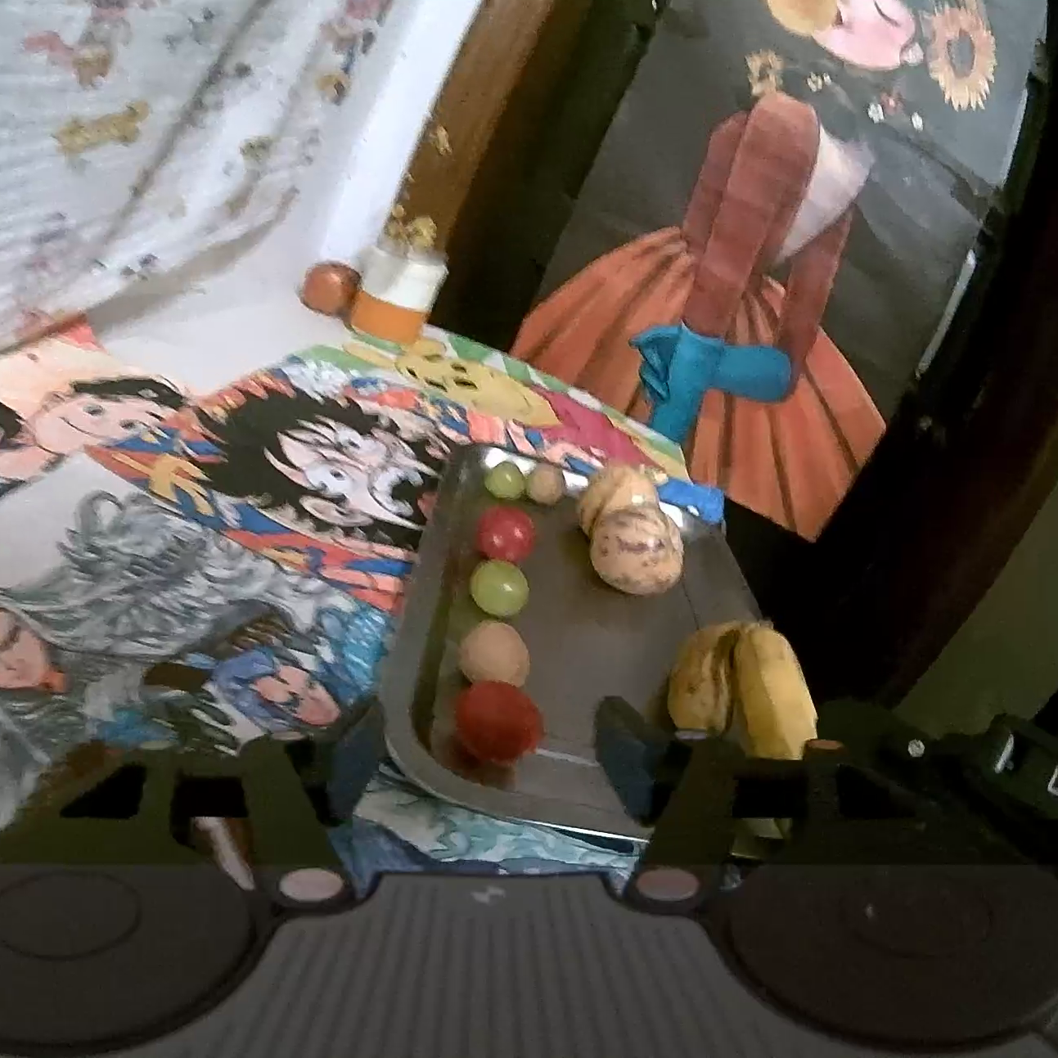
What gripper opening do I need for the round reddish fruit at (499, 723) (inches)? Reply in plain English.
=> The true width of the round reddish fruit at (499, 723) is 1.2 inches.
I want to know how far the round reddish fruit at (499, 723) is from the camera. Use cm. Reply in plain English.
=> The round reddish fruit at (499, 723) appears at a camera distance of 19.9 centimeters.
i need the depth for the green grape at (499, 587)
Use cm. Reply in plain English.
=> The estimated depth of the green grape at (499, 587) from the camera is 27.5 centimeters.
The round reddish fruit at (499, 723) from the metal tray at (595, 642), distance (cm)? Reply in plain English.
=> The round reddish fruit at (499, 723) and the metal tray at (595, 642) are 10.8 centimeters apart.
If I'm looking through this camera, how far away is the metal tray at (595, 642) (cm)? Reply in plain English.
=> The distance between the lens and the metal tray at (595, 642) is 29.4 centimeters.
